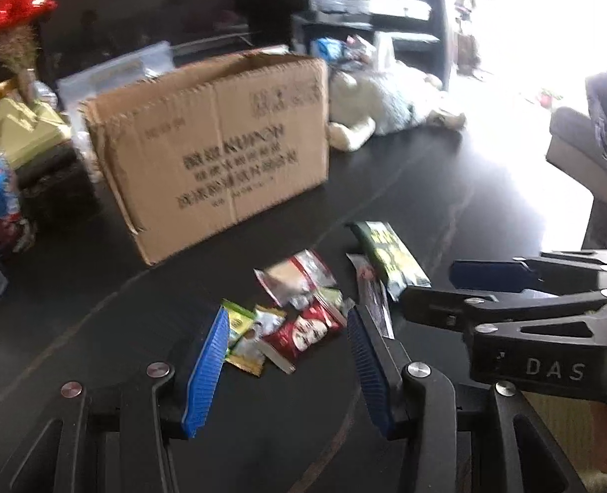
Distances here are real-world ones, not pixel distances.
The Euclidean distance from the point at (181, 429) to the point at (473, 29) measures 395.8 centimetres.
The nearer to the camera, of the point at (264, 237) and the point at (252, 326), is the point at (252, 326).
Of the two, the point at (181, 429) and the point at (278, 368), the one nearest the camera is the point at (181, 429).
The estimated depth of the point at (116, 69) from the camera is 36.7 centimetres.
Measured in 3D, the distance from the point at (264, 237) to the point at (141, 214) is 12.5 centimetres.
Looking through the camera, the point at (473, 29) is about 241.1 centimetres away.
